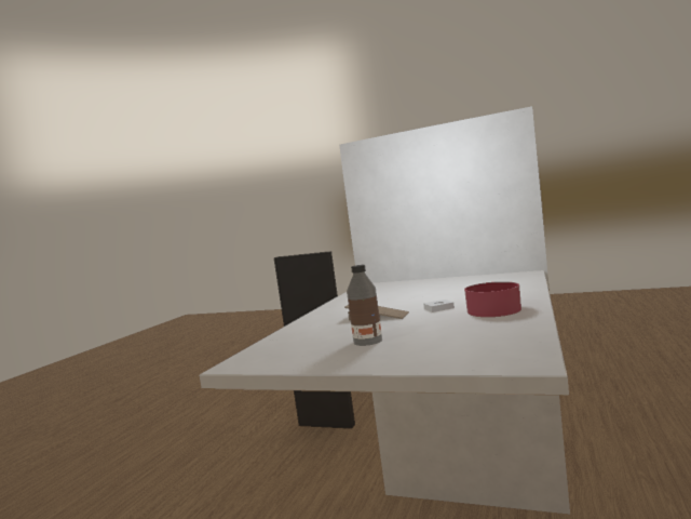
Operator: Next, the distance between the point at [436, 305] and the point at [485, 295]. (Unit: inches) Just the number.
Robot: 6
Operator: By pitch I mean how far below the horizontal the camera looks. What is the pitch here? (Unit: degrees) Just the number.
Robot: 5
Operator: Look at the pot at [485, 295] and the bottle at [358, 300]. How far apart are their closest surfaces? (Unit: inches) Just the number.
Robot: 9
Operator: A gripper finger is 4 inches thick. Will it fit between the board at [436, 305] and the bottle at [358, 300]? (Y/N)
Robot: Y
